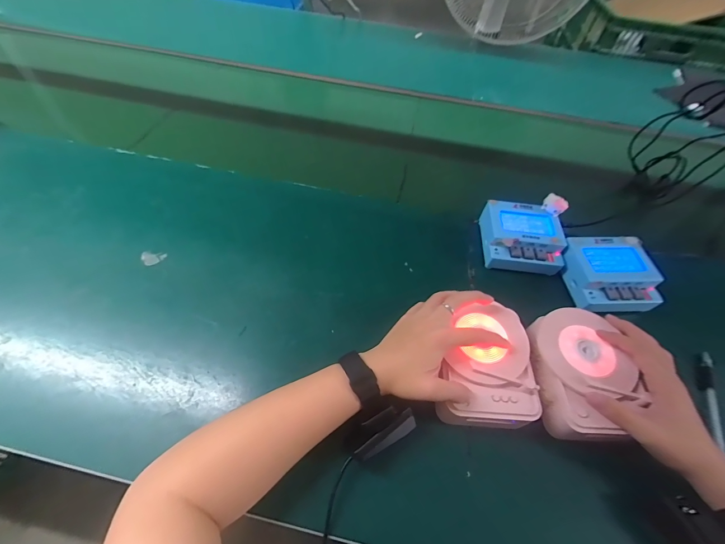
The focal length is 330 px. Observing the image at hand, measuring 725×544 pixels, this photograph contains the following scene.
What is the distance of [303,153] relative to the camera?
785 millimetres

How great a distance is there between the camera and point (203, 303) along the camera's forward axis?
42.2 cm

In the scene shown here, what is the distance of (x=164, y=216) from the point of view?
492 mm

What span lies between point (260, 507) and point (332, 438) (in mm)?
85

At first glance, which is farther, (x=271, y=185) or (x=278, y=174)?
(x=278, y=174)

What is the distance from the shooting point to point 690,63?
120.3 cm

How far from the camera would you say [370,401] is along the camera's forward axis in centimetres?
32.8

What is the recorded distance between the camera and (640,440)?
0.305 metres

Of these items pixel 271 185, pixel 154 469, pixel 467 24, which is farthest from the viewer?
pixel 467 24

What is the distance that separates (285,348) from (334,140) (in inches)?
20.68

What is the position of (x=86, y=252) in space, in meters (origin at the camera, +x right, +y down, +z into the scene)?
(-0.379, -0.027, 0.451)

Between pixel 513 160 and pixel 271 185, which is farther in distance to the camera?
pixel 513 160

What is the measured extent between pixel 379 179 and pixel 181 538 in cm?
61.0

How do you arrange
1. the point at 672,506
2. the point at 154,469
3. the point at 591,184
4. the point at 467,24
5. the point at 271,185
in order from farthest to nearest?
the point at 467,24, the point at 591,184, the point at 271,185, the point at 672,506, the point at 154,469

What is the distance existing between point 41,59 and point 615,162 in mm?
1599

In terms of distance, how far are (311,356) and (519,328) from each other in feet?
0.803

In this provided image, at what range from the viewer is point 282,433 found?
29.8 cm

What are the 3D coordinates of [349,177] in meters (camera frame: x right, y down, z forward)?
(-0.028, -0.213, 0.736)

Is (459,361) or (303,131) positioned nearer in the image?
(459,361)

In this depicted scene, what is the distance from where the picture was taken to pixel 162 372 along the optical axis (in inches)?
14.45

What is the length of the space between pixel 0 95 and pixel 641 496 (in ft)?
5.873

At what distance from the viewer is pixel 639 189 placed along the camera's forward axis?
2.120 feet

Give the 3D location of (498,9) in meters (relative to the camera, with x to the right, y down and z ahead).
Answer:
(0.408, -0.789, 0.987)
